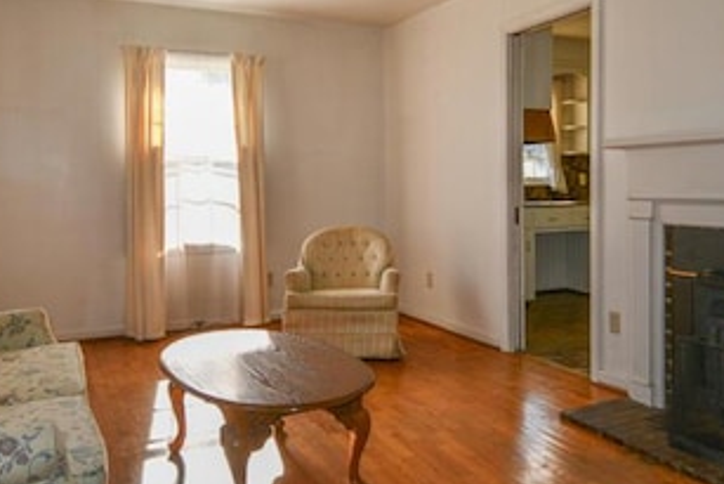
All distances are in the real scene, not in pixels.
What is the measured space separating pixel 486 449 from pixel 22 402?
182 centimetres

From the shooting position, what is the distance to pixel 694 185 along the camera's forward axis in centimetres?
310

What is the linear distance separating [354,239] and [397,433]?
208cm

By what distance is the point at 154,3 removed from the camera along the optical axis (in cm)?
547

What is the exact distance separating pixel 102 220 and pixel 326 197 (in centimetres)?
179

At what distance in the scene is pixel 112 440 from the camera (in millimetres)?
3316

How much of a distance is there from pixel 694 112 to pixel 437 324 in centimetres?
285

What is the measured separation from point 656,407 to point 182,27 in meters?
4.38

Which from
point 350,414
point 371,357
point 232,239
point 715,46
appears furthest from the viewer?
point 232,239

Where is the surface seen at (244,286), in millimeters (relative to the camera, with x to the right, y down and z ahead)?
(-918, 356, 5694)

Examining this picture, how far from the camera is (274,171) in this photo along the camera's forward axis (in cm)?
593

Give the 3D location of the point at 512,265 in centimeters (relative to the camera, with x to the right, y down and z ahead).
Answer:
(103, 16, 465)

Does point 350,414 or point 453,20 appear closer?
point 350,414

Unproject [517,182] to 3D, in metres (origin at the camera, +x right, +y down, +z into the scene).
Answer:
(1.07, -0.40, 4.69)

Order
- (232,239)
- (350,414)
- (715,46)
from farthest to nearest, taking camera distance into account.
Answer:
(232,239), (715,46), (350,414)

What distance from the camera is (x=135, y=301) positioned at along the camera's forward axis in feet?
17.4

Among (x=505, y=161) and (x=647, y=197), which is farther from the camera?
(x=505, y=161)

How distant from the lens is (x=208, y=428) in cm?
344

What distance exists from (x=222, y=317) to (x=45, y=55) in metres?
2.33

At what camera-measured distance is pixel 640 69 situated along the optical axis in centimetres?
350

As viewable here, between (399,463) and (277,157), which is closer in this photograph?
(399,463)

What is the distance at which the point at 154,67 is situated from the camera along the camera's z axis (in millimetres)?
5353

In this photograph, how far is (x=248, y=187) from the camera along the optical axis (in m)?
5.65
